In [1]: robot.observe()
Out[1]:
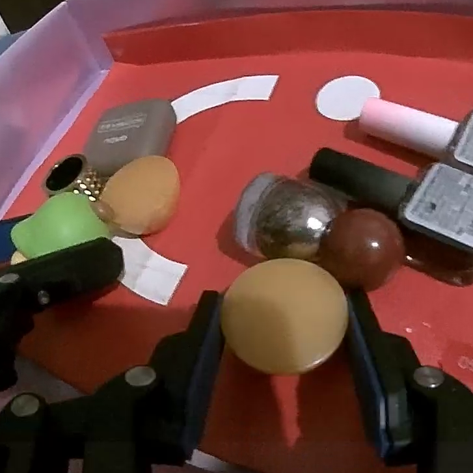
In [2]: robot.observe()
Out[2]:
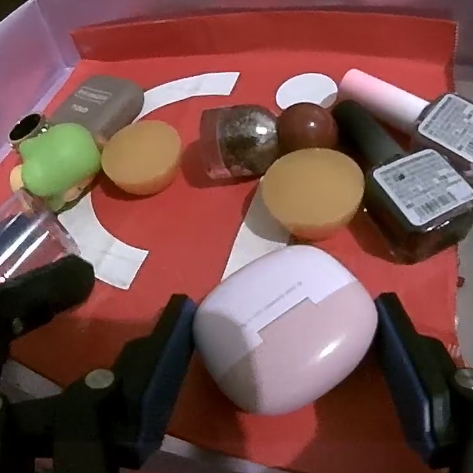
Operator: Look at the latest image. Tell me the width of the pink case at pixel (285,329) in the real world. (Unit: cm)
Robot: 4.9 cm.
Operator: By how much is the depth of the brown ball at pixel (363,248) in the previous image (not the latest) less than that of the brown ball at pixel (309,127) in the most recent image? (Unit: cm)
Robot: 4.1 cm.
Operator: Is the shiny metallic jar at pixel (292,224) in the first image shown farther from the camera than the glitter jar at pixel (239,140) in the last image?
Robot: No.
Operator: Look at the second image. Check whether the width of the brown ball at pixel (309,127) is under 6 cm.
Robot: Yes.
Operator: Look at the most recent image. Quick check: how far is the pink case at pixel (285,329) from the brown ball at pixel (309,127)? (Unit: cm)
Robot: 8.7 cm.
